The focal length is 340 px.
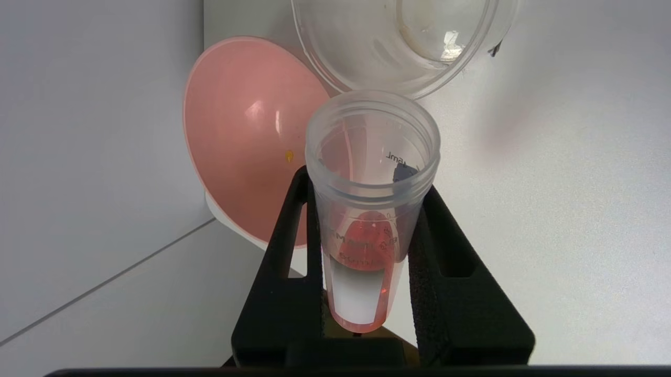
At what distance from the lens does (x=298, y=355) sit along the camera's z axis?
0.198 ft

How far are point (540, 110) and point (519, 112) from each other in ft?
0.037

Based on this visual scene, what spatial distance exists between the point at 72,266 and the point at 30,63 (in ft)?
0.575

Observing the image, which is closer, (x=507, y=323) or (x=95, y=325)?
(x=507, y=323)

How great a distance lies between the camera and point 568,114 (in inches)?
7.73

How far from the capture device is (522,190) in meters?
0.226

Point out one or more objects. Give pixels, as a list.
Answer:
- tube (373,157)

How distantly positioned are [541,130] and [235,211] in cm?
22.8

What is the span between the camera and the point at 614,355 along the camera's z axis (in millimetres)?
238

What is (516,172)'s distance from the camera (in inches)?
8.82

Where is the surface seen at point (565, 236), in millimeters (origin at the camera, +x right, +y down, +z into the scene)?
(156, 34, 224)

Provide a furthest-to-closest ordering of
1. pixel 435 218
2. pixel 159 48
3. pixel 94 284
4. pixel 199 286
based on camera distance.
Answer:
1. pixel 199 286
2. pixel 94 284
3. pixel 159 48
4. pixel 435 218

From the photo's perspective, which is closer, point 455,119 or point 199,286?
point 455,119

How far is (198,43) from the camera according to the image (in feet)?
1.034

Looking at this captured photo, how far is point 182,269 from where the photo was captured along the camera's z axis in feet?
1.417

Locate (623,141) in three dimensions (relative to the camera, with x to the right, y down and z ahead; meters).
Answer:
(0.164, -0.025, 0.188)

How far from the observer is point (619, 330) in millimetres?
229

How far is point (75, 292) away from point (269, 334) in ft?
1.113
